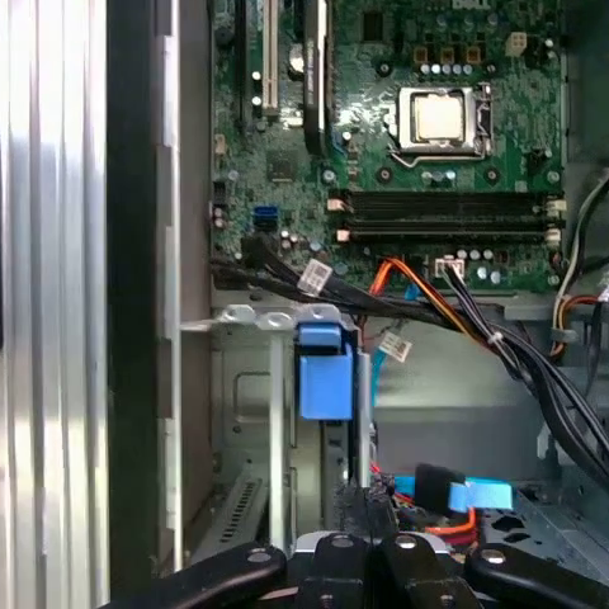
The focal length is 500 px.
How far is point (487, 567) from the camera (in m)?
0.110
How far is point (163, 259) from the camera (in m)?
0.197
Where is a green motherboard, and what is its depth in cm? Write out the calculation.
Location: (386, 127)
Endpoints: (215, 145), (562, 145)
Size in the image = 562 − 215 = 347 px
Real size ≈ 24.3 cm
Distance = focal length × real size ÷ size in the image = 500 × 24.3 ÷ 347 = 35.0 cm
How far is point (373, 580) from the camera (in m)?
0.119
